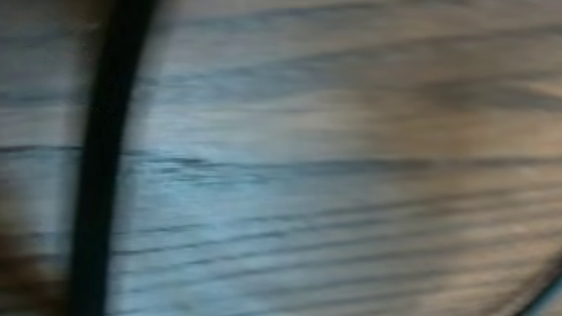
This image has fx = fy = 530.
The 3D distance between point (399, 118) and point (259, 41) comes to 0.026 m.
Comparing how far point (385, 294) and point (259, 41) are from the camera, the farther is point (385, 294).
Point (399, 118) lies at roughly 0.083 m from the camera.
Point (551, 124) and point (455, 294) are 0.046 m apart.
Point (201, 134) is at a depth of 0.076 m.
